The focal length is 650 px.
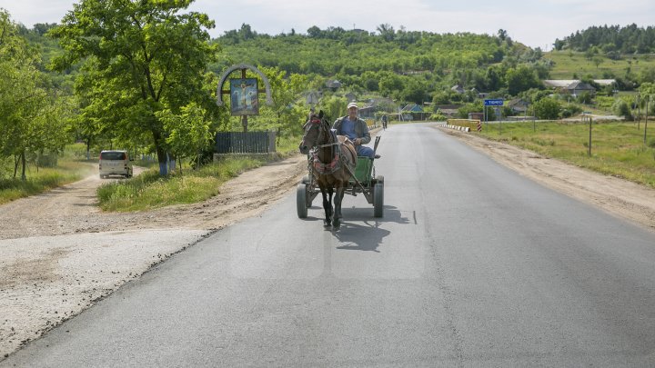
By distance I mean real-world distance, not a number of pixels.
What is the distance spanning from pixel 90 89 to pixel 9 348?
30323 mm

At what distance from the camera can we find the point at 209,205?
57.6ft

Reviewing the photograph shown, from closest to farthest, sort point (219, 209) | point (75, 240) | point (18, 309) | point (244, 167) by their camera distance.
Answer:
1. point (18, 309)
2. point (75, 240)
3. point (219, 209)
4. point (244, 167)

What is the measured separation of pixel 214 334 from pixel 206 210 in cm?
1092

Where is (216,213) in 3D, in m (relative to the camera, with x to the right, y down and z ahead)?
(-2.69, 0.73, 15.71)

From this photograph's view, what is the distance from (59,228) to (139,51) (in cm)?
2007

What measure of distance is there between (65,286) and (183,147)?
75.7ft

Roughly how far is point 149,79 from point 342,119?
23.3m

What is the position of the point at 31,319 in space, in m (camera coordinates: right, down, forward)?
(-3.01, 1.38, 6.58)

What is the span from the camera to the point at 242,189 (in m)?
21.8

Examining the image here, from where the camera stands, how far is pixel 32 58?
43.7 metres

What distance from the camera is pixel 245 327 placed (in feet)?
20.2

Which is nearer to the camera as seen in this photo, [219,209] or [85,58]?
[219,209]

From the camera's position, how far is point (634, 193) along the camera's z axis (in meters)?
19.6

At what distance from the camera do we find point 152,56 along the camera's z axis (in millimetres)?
33250

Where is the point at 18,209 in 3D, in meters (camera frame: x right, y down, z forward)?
(-12.34, 1.02, 25.81)

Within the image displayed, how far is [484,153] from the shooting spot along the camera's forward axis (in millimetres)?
38562

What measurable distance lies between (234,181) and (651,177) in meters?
16.3

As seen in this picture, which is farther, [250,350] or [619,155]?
[619,155]

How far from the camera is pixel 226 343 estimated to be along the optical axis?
5699 mm

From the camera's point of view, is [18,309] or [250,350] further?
[18,309]

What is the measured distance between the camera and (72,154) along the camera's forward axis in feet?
253

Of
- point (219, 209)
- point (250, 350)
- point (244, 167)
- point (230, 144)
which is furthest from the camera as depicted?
point (230, 144)
